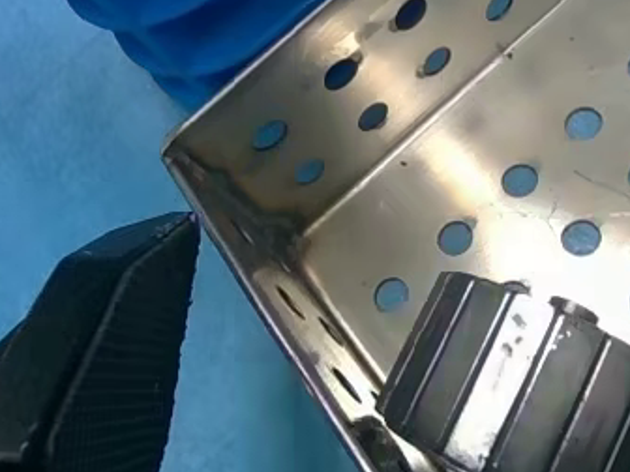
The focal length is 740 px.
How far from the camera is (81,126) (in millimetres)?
200

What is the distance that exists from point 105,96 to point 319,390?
5.06 inches

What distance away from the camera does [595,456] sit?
3.76 inches

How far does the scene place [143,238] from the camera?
8.9 cm

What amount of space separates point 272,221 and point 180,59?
3.6cm

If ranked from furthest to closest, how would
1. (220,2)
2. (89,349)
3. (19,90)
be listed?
(19,90) → (220,2) → (89,349)

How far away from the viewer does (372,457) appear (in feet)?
0.318

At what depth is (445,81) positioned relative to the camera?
14.7 centimetres

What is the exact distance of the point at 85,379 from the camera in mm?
68

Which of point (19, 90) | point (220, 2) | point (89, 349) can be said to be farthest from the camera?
point (19, 90)

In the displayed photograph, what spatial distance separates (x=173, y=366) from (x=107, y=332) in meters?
0.022

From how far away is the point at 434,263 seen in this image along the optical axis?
14.7 centimetres

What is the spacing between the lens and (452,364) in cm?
10.3

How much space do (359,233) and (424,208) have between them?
0.015m

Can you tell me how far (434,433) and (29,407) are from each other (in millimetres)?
55

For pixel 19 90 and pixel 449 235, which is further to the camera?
pixel 19 90

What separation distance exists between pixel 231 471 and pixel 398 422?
0.052 metres

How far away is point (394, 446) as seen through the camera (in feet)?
0.350

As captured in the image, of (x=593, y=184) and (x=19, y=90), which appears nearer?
(x=593, y=184)

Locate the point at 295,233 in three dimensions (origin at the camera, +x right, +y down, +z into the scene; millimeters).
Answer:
(-4, -1, 153)

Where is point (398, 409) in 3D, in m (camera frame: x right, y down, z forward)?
(0.012, 0.024, 0.106)

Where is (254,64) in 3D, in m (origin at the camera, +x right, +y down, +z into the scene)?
(-0.010, -0.028, 0.117)
